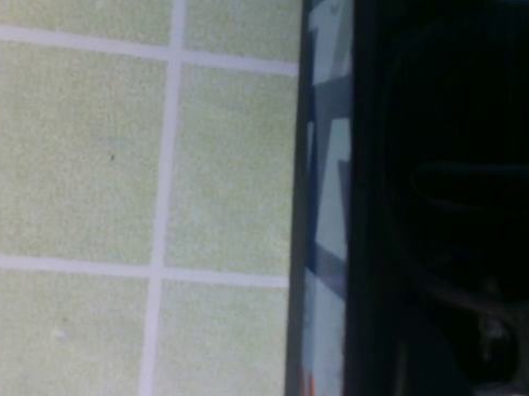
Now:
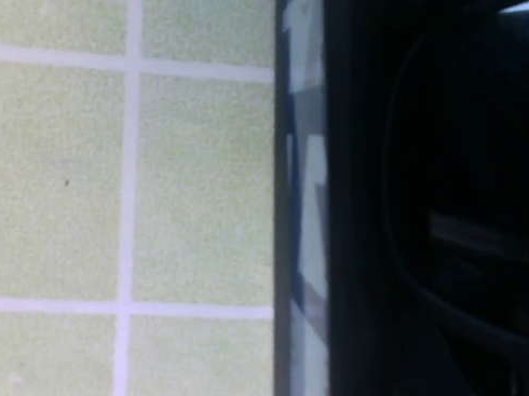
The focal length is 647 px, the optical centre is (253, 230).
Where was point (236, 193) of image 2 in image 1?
[261, 173]
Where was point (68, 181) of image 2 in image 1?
[113, 156]
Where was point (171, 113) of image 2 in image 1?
[206, 100]
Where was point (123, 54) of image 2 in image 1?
[167, 45]
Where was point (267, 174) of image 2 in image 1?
[288, 157]
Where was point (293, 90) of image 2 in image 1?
[315, 82]
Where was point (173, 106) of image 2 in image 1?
[208, 93]
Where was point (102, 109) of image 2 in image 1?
[146, 93]
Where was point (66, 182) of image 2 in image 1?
[111, 157]
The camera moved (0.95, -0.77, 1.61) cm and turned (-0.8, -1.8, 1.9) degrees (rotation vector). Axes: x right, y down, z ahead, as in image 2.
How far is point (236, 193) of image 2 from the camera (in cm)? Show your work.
Match in image 1: (261, 173)
Lens distortion: small
Without the rotation = (261, 173) rotated by (0.8, 1.8, -1.9) degrees = (279, 163)
Shift in x = 279 - 236 = 43 px
Pixels from centre = 279 - 253 = 26 px
Depth = (focal length × move right - pixels from centre × move ahead) / shift = (647 × 0.95 - 26 × 1.61) / 43 = (614.65 - 41.86) / 43 = 572.79 / 43 = 13.3 cm
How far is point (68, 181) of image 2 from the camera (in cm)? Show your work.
Match in image 1: (113, 156)
Lens distortion: small
Without the rotation = (113, 156) rotated by (0.8, 1.8, -1.9) degrees = (131, 152)
Shift in x = 131 - 68 = 63 px
Pixels from centre = 131 - 253 = -122 px
Depth = (focal length × move right - pixels from centre × move ahead) / shift = (647 × 0.95 - (-122) × 1.61) / 63 = (614.65 - (-196.42)) / 63 = 811.07 / 63 = 12.9 cm
